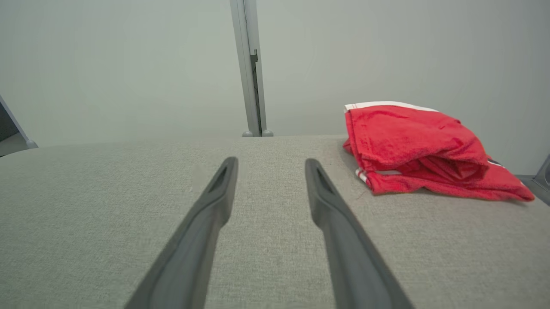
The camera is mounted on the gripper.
Please identify which of the garment near (x=413, y=146) and the spot at (x=401, y=44) is nearest the camera.
Answer: Of the garment near (x=413, y=146) and the spot at (x=401, y=44), the one in front from the camera's view is the garment near (x=413, y=146).
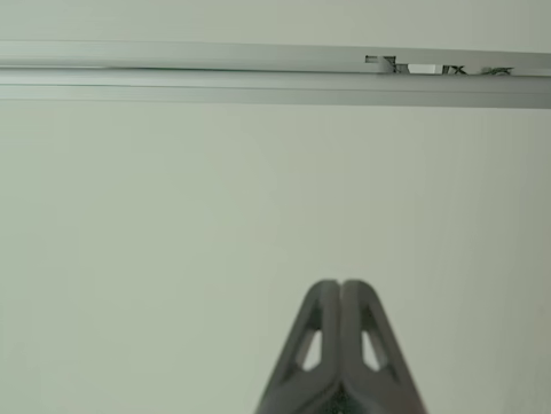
Please identify which of the spot at (x=411, y=13) and the spot at (x=260, y=272) is nearest the camera.
Answer: Of the spot at (x=411, y=13) and the spot at (x=260, y=272), the one in front from the camera's view is the spot at (x=411, y=13).
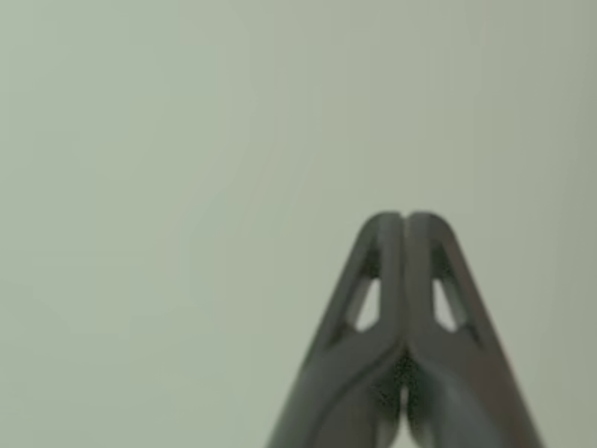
Please identify which of the spot at (x=194, y=292) and the spot at (x=164, y=102) is nearest the camera.
Answer: Of the spot at (x=194, y=292) and the spot at (x=164, y=102), the one in front from the camera's view is the spot at (x=164, y=102).
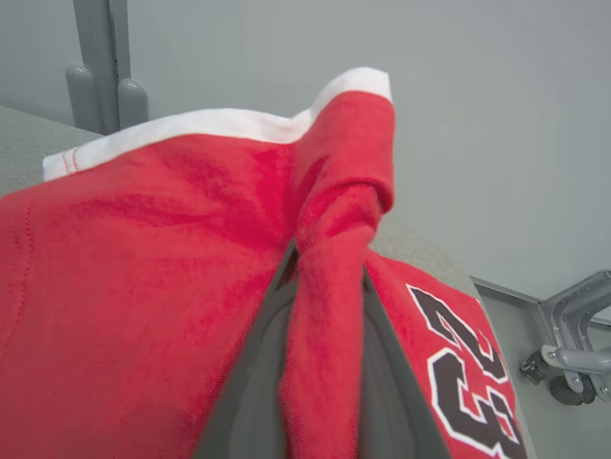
Please identify which of the spot at (x=422, y=51) and the spot at (x=503, y=123) is nearest the camera.
Answer: Of the spot at (x=422, y=51) and the spot at (x=503, y=123), the one in front from the camera's view is the spot at (x=422, y=51).
